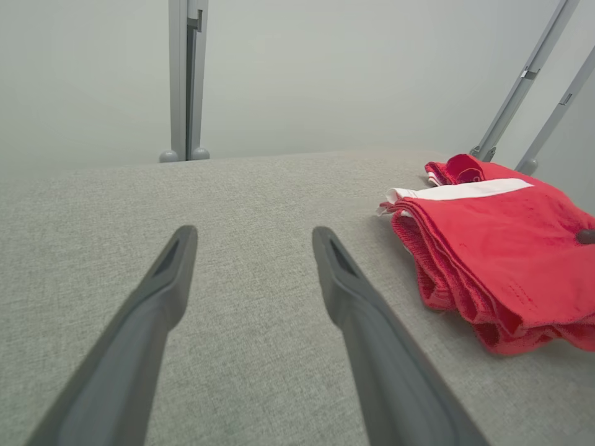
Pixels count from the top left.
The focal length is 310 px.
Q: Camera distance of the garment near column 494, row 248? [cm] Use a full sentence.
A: Relative to the camera, the garment near column 494, row 248 sits at a depth of 24.5 centimetres.
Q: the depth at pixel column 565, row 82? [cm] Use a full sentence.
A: From the lens, pixel column 565, row 82 is about 93.9 centimetres away.
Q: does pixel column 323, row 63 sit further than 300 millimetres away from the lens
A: Yes
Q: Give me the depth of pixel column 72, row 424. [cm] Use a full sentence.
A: The camera is separated from pixel column 72, row 424 by 4.7 centimetres.
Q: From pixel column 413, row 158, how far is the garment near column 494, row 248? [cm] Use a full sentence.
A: The segment joining pixel column 413, row 158 and the garment near column 494, row 248 has a length of 29.4 centimetres.
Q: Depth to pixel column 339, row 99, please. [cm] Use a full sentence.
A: From where the picture was taken, pixel column 339, row 99 is about 75.3 centimetres away.
